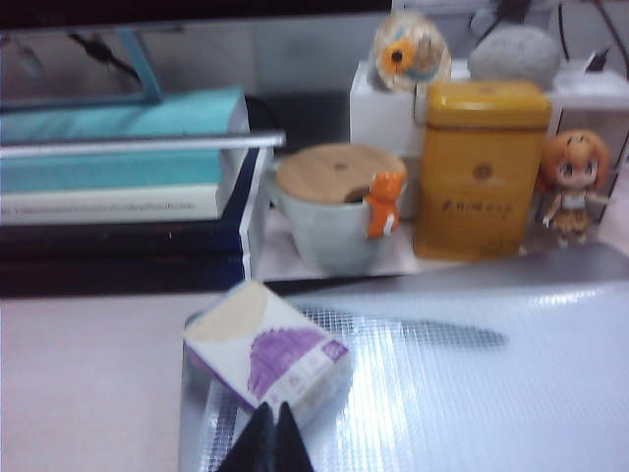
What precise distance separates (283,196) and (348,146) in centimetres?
8.8

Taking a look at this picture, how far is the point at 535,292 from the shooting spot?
0.966 ft

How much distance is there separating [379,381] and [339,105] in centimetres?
40.3

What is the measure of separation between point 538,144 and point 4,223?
41.2 centimetres

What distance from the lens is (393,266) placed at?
14.72 inches

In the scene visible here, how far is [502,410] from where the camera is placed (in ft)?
0.734

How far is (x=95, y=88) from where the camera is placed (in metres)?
0.509

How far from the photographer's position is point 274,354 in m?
0.219

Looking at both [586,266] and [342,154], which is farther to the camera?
[342,154]

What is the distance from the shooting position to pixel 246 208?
36.9 cm

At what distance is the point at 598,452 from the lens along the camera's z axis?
204 millimetres

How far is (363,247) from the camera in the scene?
1.125 feet

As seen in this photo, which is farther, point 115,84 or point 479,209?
point 115,84

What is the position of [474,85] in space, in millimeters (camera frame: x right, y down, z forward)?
(118, -115, 345)

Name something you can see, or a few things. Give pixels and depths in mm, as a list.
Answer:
- silvery laptop lid [472, 375]: 241 mm

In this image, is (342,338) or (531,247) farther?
(531,247)

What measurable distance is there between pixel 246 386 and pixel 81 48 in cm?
45.1

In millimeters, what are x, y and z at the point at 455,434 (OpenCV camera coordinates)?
(64, 95, 214)
